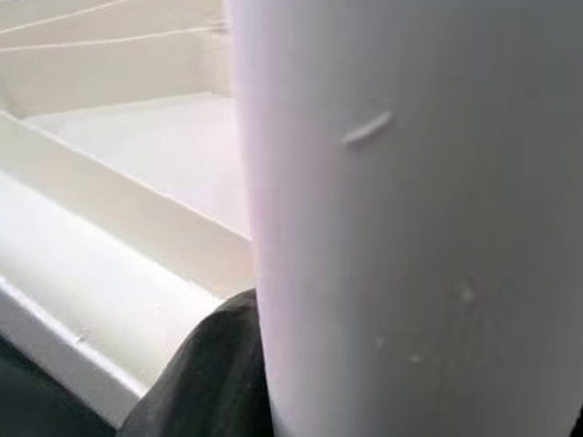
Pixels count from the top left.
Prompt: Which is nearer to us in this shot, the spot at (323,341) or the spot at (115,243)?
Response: spot at (323,341)

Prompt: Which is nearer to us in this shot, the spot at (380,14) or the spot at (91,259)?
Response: spot at (380,14)

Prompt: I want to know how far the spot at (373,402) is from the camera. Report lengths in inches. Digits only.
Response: 2.1

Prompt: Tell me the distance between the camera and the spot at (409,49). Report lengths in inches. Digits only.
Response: 1.9

